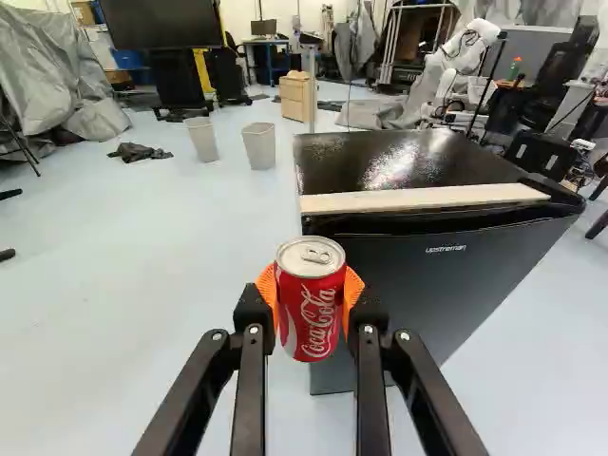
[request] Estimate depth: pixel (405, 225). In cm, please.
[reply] Estimated at 37 centimetres.
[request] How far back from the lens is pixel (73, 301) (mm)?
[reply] Pixel (73, 301) sits about 1121 millimetres away.
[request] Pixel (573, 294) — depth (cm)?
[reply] I'd estimate 117 centimetres.
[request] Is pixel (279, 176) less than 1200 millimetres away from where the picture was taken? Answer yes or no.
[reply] no
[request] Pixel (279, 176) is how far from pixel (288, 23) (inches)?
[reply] ~259 inches
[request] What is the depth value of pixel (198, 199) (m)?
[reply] Its depth is about 1.88 metres.
